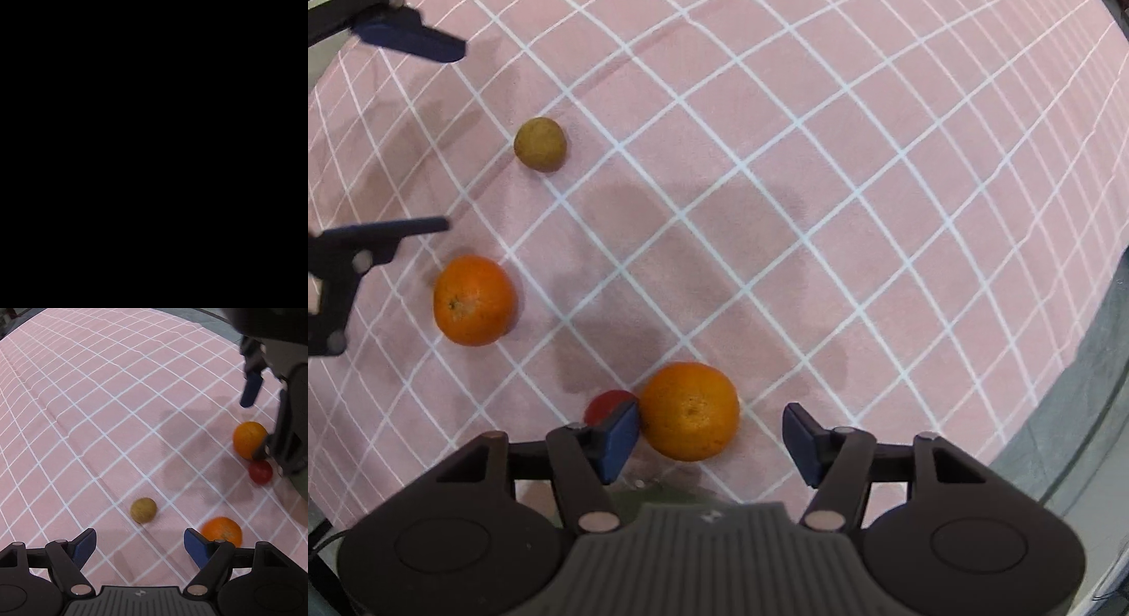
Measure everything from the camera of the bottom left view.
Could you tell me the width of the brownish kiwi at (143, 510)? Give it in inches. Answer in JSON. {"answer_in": 1.0}
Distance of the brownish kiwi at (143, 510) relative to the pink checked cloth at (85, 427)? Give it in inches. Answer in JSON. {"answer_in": 5.4}
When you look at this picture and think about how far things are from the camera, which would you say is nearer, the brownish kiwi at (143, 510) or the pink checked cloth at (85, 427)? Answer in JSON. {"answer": "brownish kiwi"}
